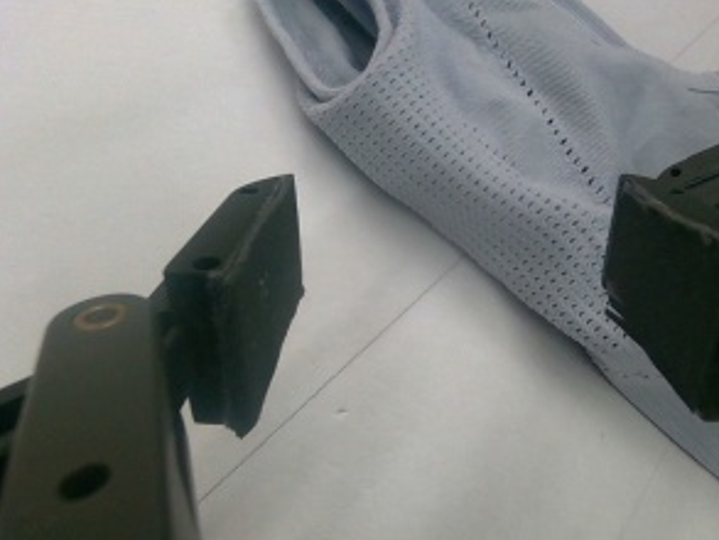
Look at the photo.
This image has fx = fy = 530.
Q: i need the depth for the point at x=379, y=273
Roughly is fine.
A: 17 centimetres
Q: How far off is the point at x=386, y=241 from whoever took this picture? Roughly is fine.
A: 18 centimetres
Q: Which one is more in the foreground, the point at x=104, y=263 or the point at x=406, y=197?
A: the point at x=104, y=263
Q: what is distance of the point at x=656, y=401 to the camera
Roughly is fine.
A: 17 centimetres
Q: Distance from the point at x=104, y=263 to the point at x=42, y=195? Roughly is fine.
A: 3 centimetres
